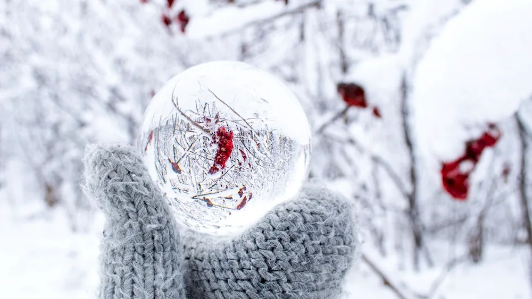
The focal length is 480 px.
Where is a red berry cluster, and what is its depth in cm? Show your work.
Location: (467, 159)
Opposite edges: (447, 191), (495, 125)
Apparent span = √((495 − 447)² + (191 − 125)²) = 82 px
Real span ≈ 12.0 cm
Depth = focal length × real span / apparent span = 480 × 12.0 / 82 = 70.2 cm
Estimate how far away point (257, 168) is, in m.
0.597
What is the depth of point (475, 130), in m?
0.660
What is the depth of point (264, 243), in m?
0.578
